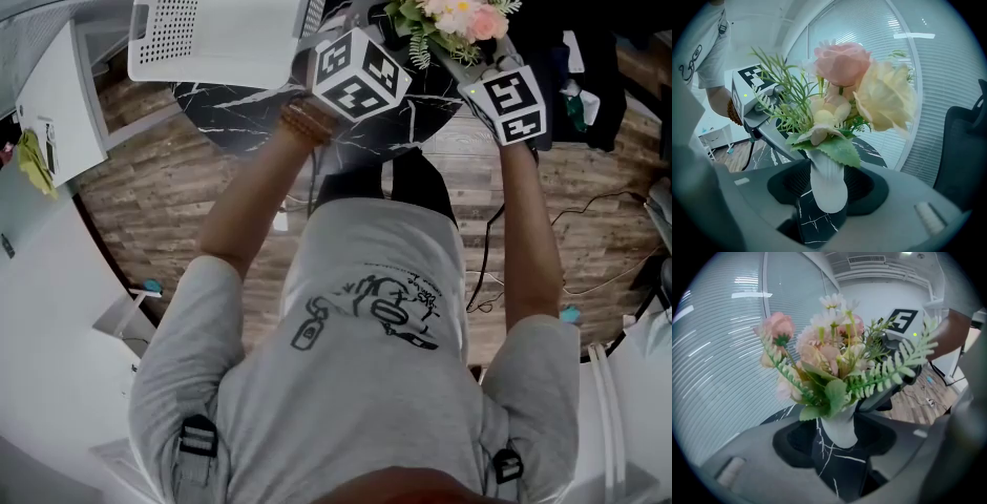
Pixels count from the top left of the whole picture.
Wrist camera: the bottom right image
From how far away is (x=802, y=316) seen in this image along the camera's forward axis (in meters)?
0.569

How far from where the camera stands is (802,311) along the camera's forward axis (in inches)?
21.94
